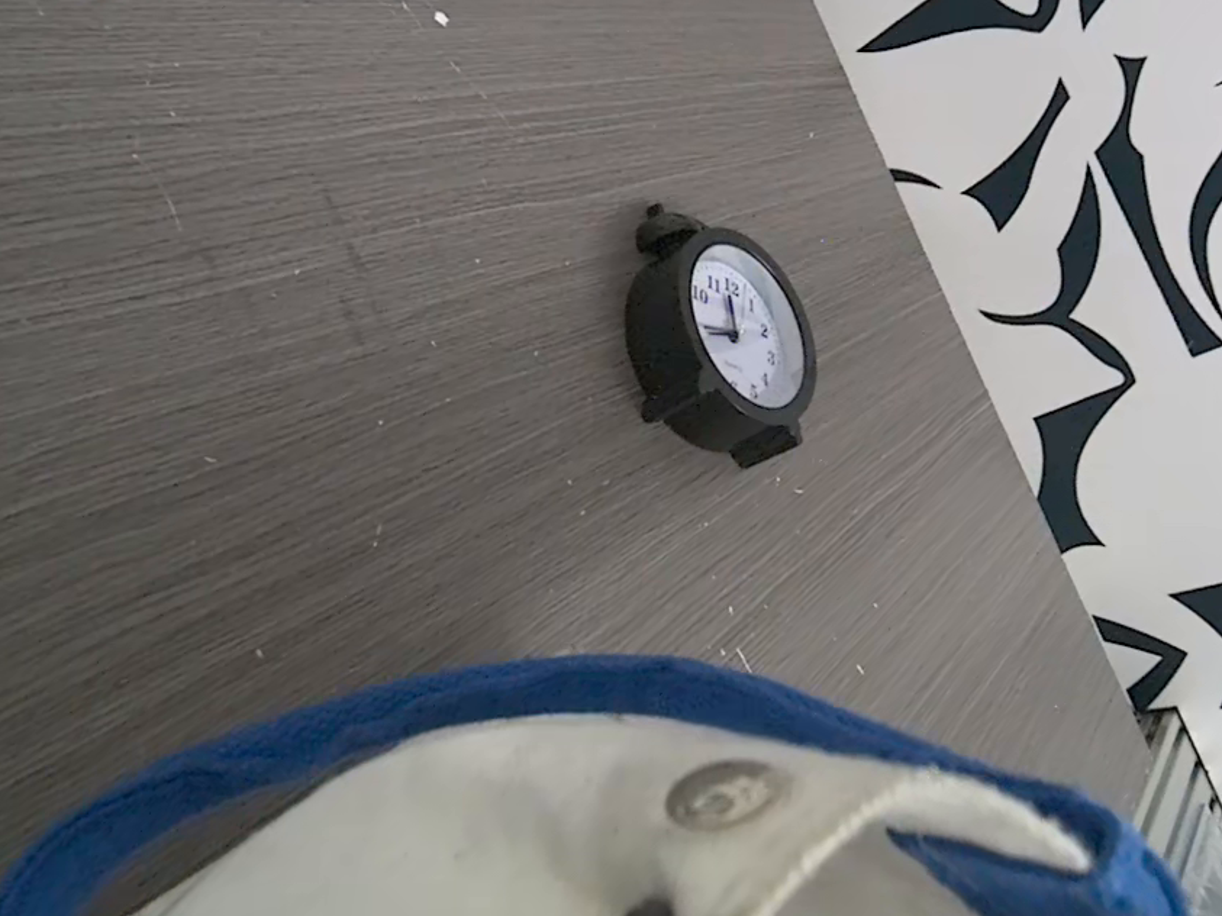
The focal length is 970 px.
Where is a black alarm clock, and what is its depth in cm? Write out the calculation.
Location: (719, 334)
Edges: (690, 441), (745, 237)
Size in pixels = √((745 - 690)² + (441 - 237)²) = 211 px
Actual size ≈ 10.7 cm
Depth = focal length × actual size / size in pixels = 970 × 10.7 / 211 = 49.2 cm
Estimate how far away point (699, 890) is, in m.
0.095
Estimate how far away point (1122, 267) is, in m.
0.744
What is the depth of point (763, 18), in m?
0.710
